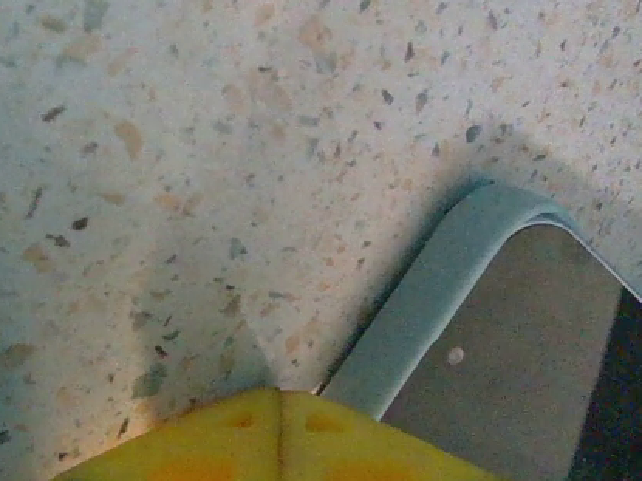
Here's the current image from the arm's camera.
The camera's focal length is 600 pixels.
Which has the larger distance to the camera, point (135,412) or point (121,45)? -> point (135,412)
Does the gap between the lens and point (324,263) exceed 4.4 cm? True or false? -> true
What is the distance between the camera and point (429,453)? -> 7.3 cm
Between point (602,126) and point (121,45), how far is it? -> 10.6 cm
